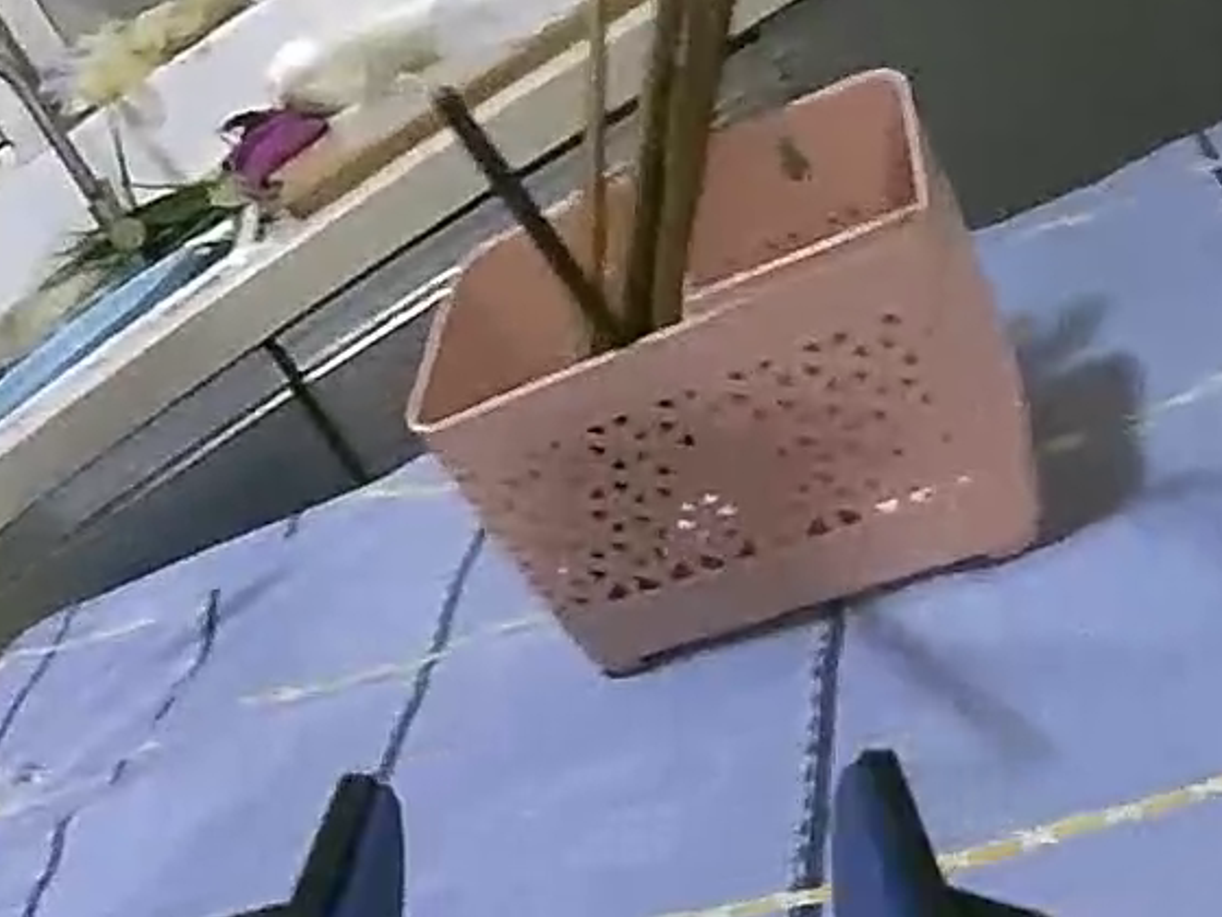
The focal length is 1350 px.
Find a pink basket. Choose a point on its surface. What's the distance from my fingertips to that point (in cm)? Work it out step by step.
Where the fingertips would meet: pixel (629, 845), depth ≈ 12.9 cm
Pink basket: pixel (817, 435), depth ≈ 36.2 cm
Forward = object depth - fingertip depth = 36.2 - 12.9 = 23.3 cm
Right of the fingertips ≈ 5.3 cm
Down from the fingertips ≈ -4.7 cm
Total distance = sqrt(forward^2 + right^2 + down^2) = sqrt(23.3^2 + 5.3^2 + (-4.7)^2) = 24.4 cm
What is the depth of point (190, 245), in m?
1.17
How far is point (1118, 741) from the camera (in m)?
0.30
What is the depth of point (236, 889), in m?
0.43
